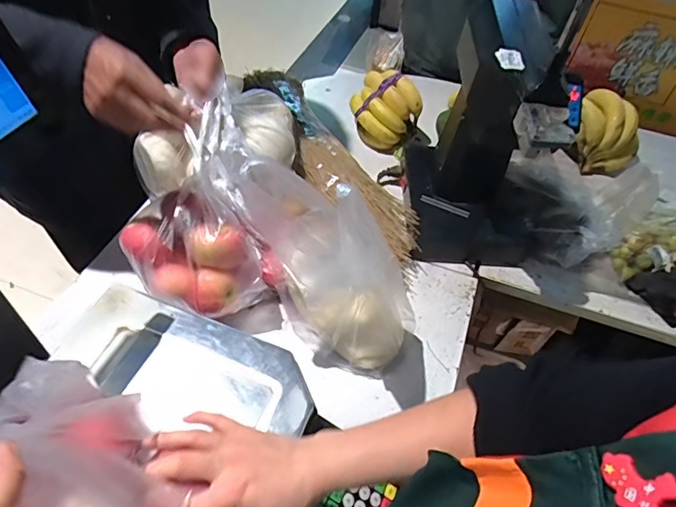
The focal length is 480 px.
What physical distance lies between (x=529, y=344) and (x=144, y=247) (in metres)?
0.844

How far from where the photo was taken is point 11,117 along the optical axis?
37.8 cm

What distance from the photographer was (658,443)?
0.723 feet

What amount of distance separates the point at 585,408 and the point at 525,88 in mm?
376

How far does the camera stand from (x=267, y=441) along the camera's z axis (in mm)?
431

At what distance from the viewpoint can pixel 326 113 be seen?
1.123 metres

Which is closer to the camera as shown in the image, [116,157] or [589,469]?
[589,469]

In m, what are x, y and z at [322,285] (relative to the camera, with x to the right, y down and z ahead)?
(-0.021, 0.042, 0.647)

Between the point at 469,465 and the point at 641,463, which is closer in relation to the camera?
the point at 641,463

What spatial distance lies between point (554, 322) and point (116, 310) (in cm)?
74.6

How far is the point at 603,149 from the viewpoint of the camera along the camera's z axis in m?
0.971

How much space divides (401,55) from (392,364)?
126.3cm

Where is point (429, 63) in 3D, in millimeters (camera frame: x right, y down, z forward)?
(259, -538, 1367)

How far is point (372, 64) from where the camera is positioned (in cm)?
172.5

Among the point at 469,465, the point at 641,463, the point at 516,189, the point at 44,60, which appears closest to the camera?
the point at 641,463

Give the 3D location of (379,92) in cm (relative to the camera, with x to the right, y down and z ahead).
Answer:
(8.7, -33.3, 99.7)

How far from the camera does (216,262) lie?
2.259 ft

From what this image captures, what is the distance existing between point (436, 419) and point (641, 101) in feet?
7.145

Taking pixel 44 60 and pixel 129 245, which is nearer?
pixel 44 60

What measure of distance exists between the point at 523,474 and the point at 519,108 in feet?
1.501

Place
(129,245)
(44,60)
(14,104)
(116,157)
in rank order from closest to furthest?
(14,104), (44,60), (129,245), (116,157)

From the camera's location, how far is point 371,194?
2.815 ft

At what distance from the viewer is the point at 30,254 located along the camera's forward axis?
175.9cm
